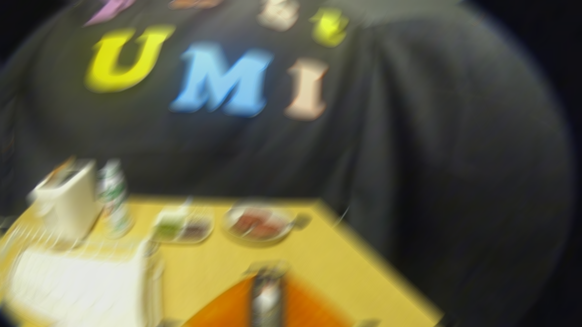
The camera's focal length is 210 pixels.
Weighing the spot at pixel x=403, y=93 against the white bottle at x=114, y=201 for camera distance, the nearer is the white bottle at x=114, y=201.
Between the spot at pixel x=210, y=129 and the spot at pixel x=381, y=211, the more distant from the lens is the spot at pixel x=381, y=211.
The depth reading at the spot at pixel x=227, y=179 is 0.440 metres.
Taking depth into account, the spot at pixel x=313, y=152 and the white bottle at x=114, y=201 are 0.431 metres apart.
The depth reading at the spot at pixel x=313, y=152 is 0.514 metres.
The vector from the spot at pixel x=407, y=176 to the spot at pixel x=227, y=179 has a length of 0.430 metres.
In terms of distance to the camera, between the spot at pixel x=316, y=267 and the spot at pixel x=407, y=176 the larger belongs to the spot at pixel x=407, y=176.
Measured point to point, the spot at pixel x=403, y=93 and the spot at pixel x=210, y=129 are 0.504 metres apart.
